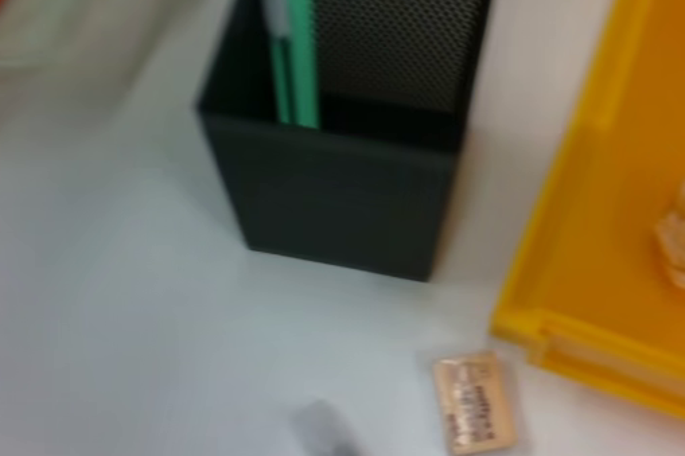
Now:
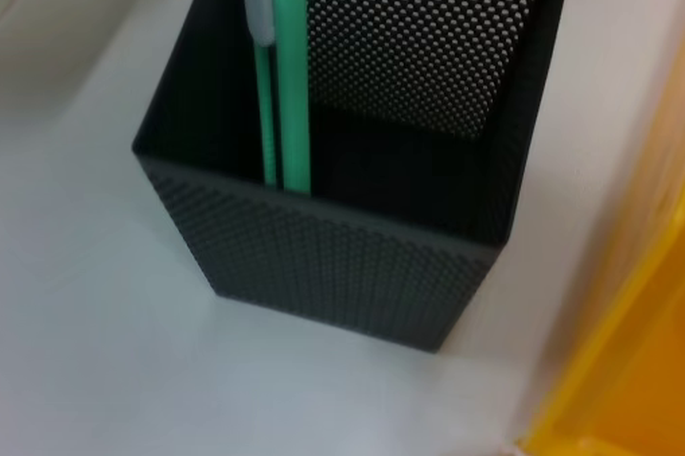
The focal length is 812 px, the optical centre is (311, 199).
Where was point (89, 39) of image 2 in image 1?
[133, 53]
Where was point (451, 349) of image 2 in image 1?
[439, 278]
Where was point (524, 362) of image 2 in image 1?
[498, 285]
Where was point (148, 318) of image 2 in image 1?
[195, 268]
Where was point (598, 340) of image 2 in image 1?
[533, 226]
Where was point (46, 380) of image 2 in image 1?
[116, 320]
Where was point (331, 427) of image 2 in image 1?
[346, 344]
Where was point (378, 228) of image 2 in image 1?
[370, 151]
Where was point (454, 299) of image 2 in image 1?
[432, 215]
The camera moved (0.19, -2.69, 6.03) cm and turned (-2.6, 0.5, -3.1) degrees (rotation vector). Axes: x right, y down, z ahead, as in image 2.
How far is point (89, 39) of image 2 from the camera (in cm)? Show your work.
Match in image 1: (133, 53)
Lens distortion: small
Corrected for the turn = (133, 53) rotated by (2.6, -0.5, 3.1) degrees = (133, 5)
Disparity in x = 133 - 89 = 44 px
Pixels from centre = 133 - 311 = -178 px
Depth = (focal length * move right - pixels from centre * move ahead) / disparity = (812 * 0.19 - (-178) * 6.03) / 44 = (154.28 - (-1073.34)) / 44 = 1227.62 / 44 = 27.9 cm
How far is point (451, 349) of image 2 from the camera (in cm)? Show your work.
Match in image 1: (439, 278)
Lens distortion: small
Corrected for the turn = (439, 278) rotated by (2.6, -0.5, 3.1) degrees = (428, 247)
Disparity in y = 247 - 349 = -102 px
Pixels from centre = 247 - 199 = 48 px
Depth = (focal length * move down - pixels from centre * move ahead) / disparity = (812 * (-2.69) - 48 * 6.03) / (-102) = (-2184.28 - 289.44) / (-102) = -2473.72 / (-102) = 24.3 cm
